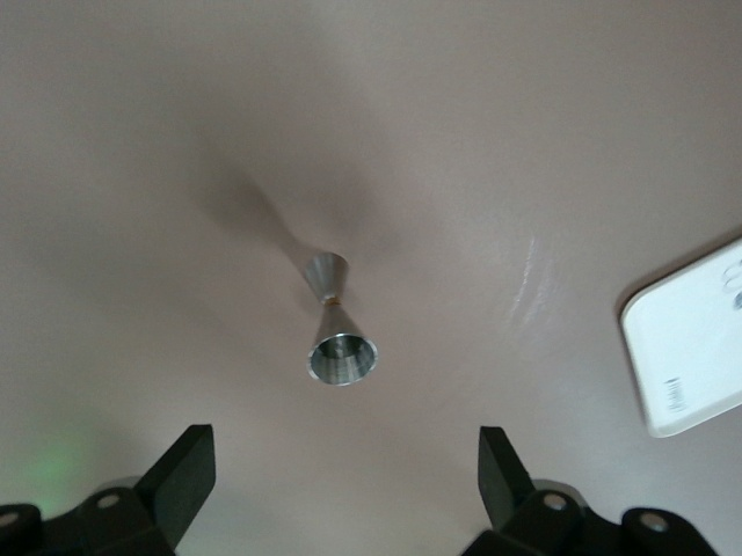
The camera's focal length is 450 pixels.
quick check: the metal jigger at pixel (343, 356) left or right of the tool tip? left
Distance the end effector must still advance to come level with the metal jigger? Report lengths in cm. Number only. 16.0
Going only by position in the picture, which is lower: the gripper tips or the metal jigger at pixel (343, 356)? the gripper tips
